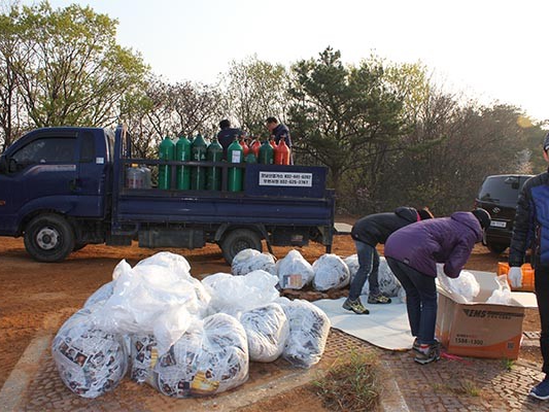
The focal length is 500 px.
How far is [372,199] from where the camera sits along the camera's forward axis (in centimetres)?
2151

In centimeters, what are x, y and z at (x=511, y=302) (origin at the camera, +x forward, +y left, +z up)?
(433, -205, -83)

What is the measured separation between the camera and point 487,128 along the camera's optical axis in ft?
67.2

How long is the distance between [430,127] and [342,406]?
773 inches

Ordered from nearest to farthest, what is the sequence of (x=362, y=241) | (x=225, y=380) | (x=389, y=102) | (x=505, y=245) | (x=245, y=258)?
(x=225, y=380) < (x=362, y=241) < (x=245, y=258) < (x=505, y=245) < (x=389, y=102)

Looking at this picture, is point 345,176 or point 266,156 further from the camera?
point 345,176

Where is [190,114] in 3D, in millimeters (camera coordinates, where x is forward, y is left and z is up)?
(22802, 3903, 4211)

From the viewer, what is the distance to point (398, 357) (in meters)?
4.22

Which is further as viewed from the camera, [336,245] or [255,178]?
[336,245]

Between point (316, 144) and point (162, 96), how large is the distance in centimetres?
781

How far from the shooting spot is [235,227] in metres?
8.17

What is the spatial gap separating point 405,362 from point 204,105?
66.7 ft

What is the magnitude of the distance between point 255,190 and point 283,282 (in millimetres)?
2003

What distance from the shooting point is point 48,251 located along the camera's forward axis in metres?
8.06

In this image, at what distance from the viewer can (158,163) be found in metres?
7.63

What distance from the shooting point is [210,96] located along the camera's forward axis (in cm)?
2332

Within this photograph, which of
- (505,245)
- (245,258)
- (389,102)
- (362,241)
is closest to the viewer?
(362,241)

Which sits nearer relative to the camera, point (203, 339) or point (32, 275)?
point (203, 339)

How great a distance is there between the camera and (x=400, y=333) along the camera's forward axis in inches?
191

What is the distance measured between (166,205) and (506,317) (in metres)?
5.16

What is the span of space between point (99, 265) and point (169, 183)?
2.03 m

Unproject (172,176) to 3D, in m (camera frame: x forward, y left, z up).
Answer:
(7.70, 1.59, 0.46)

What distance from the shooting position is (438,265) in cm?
463
